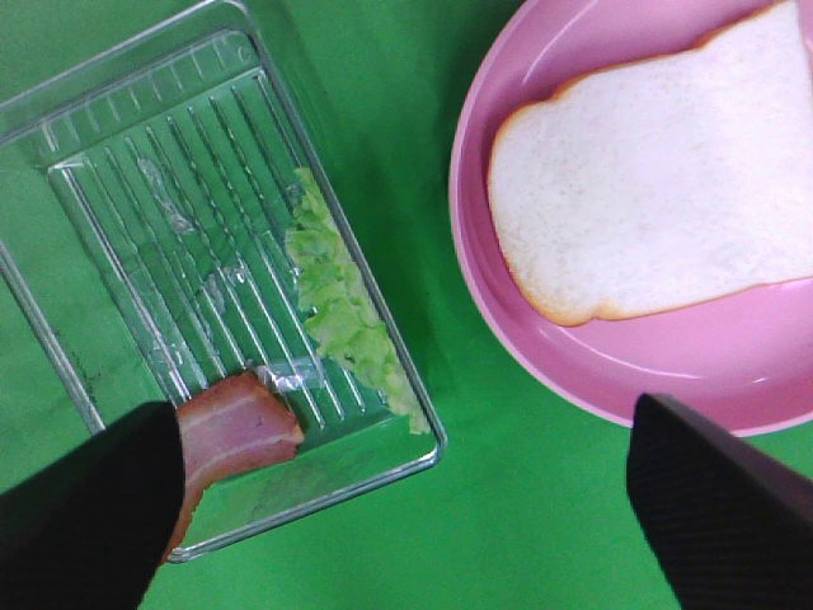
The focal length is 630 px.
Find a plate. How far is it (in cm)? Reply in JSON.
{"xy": [732, 356], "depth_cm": 28.2}
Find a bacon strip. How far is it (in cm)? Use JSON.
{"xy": [238, 431], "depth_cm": 30.6}
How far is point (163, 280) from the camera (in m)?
0.301
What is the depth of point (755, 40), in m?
0.239
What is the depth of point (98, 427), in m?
0.317
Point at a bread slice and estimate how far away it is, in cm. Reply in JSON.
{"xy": [651, 189], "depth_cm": 24.9}
